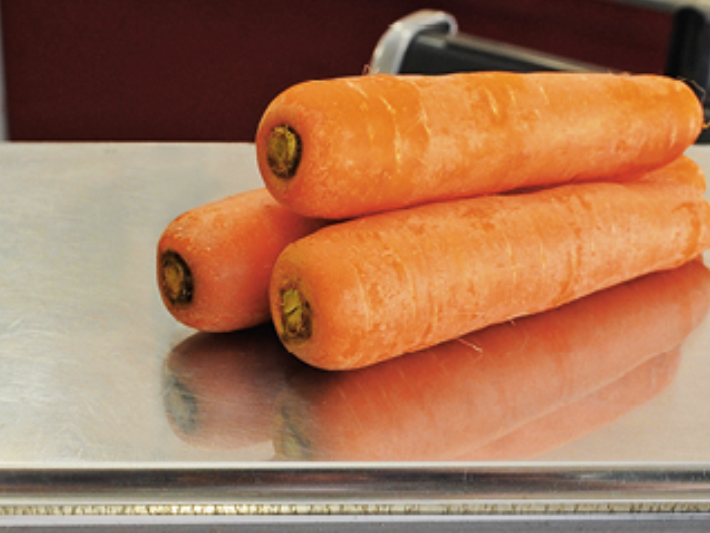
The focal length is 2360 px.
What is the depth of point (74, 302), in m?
0.682
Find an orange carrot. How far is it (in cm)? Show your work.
Pixel: (465, 137)
Endpoints: (260, 154), (697, 114)
Apparent size = √((697 − 260)² + (154 − 114)²) = 439 px
True size ≈ 12.5 cm
Distance = focal length × true size ÷ apparent size = 2360 × 12.5 ÷ 439 = 67.2 cm
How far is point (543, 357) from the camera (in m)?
0.660
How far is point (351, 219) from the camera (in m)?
0.663
